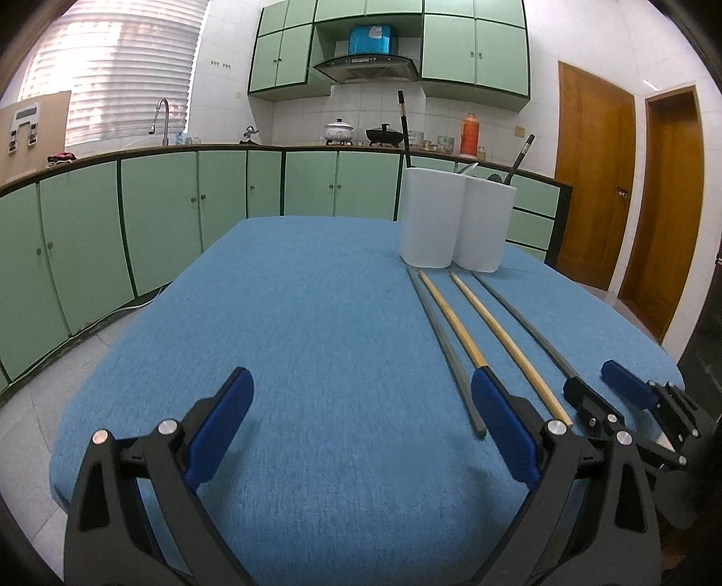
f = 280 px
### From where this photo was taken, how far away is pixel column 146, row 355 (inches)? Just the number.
5.8

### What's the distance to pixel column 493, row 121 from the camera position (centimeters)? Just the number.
179.7

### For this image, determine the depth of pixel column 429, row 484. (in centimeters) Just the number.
9.7

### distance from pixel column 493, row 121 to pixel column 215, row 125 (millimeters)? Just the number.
2306

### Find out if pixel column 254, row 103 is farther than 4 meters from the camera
no

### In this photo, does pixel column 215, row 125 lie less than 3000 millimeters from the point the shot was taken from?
yes

